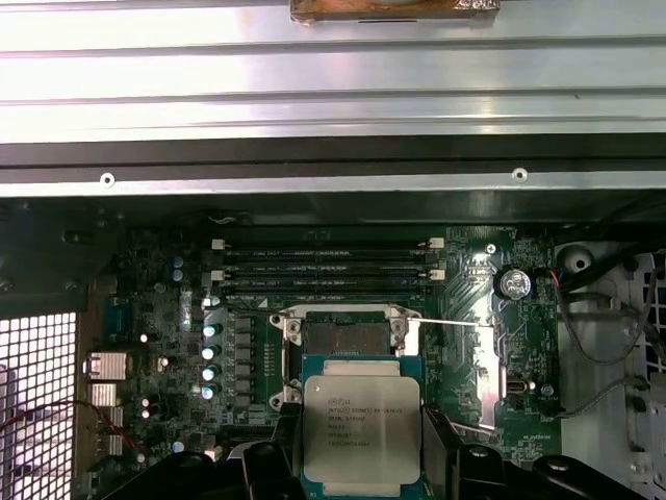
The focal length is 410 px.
- Euclidean distance the surface at <559, 285> to the surface at <420, 83>: 18 centimeters.
- the cpu at <361, 427> ↔ the green board at <468, 282> distance: 16 centimeters.
- the cpu at <361, 427> distance to camera: 15 centimeters.
- measured depth of the surface at <420, 83>: 31 centimeters.
- dist the surface at <196, 297> to the surface at <571, 430>: 28 centimeters.
- the surface at <210, 175> or the surface at <341, 54> in front: The surface at <210, 175>.
- lens-to-green board at <468, 282> distance: 28 centimeters.
- distance from camera to the surface at <648, 308>: 27 centimeters.
